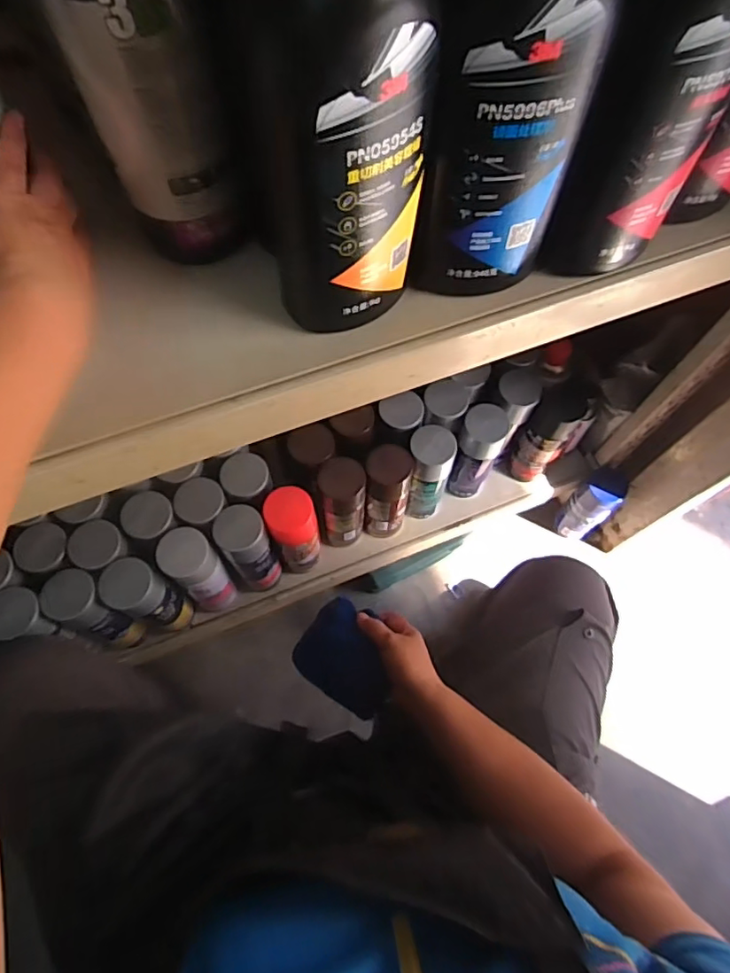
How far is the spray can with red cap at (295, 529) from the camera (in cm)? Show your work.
Edge pixels: (281, 486), (304, 572)
Physical size ≈ 12.3 cm
Size in the image = √((304 − 281)² + (572 − 486)²) = 89 px
Focal length ≈ 560 px
Depth = focal length × physical size / size in the image = 560 × 12.3 / 89 = 77.4 cm
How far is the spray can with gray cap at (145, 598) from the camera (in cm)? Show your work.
Edge pixels: (100, 573), (193, 614)
Physical size ≈ 13.4 cm
Size in the image = √((193 − 100)² + (614 − 573)²) = 102 px
Depth = focal length × physical size / size in the image = 560 × 13.4 / 102 = 73.6 cm
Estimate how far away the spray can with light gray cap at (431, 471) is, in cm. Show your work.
Edge pixels: (429, 424), (424, 518)
Physical size ≈ 14.0 cm
Size in the image = √((429 − 424)² + (518 − 424)²) = 94 px
Depth = focal length × physical size / size in the image = 560 × 14.0 / 94 = 83.4 cm
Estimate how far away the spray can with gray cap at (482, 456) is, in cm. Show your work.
Edge pixels: (489, 403), (465, 498)
Physical size ≈ 14.4 cm
Size in the image = √((489 − 465)² + (498 − 403)²) = 98 px
Depth = focal length × physical size / size in the image = 560 × 14.4 / 98 = 82.3 cm
